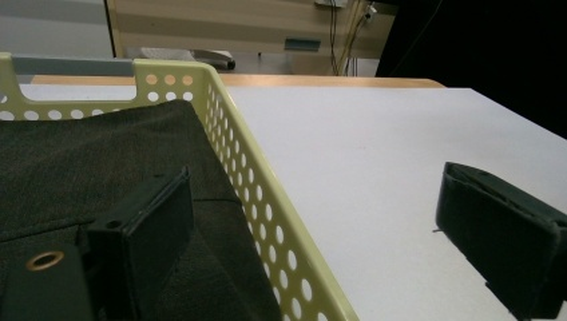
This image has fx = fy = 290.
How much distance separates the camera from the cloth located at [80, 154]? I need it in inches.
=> I'd estimate 6.7 inches.
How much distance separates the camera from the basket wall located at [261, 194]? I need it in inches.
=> I'd estimate 6.5 inches.
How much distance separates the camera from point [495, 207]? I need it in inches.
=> I'd estimate 2.8 inches.
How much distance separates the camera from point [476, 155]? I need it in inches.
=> I'd estimate 15.7 inches.
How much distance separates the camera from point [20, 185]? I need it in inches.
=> I'd estimate 5.6 inches.
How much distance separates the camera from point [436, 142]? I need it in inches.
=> I'd estimate 16.2 inches.
